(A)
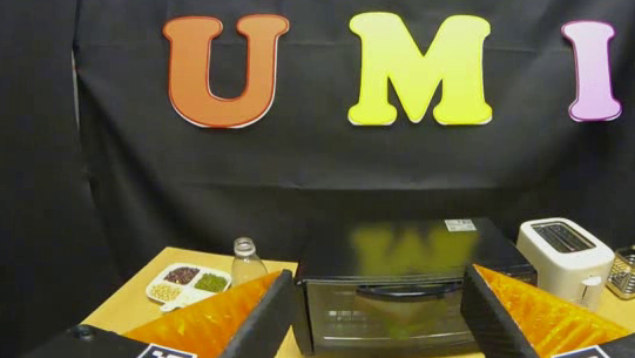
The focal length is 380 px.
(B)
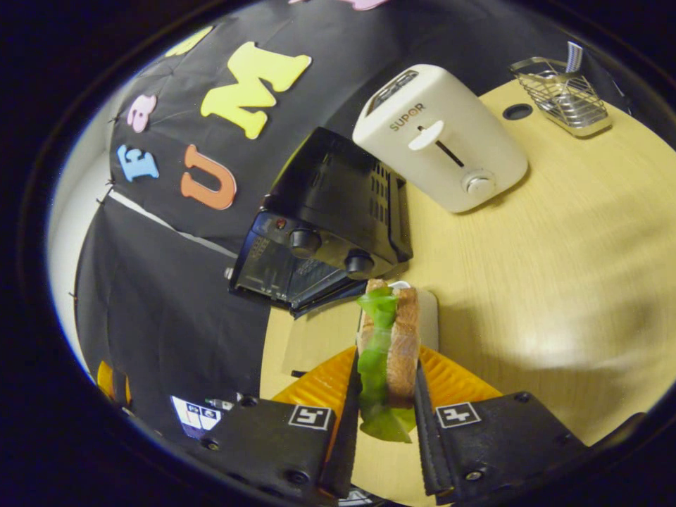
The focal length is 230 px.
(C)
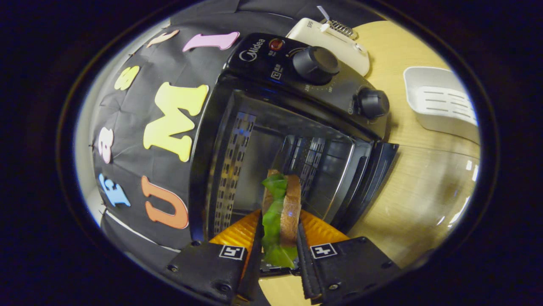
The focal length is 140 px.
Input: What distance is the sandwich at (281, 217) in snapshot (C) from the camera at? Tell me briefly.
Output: 103 mm, roughly.
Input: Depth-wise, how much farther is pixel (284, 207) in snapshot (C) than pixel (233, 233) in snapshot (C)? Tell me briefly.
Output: Roughly 21 mm.
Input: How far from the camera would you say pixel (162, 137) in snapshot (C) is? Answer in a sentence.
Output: It's roughly 458 mm from the lens.
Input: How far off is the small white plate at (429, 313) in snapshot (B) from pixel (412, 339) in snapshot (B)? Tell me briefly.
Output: Looks like 86 mm.
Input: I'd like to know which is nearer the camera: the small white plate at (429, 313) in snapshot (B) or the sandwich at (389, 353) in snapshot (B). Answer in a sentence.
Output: That would be the sandwich.
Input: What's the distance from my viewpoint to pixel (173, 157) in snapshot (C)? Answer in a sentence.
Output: I'd say 483 mm.
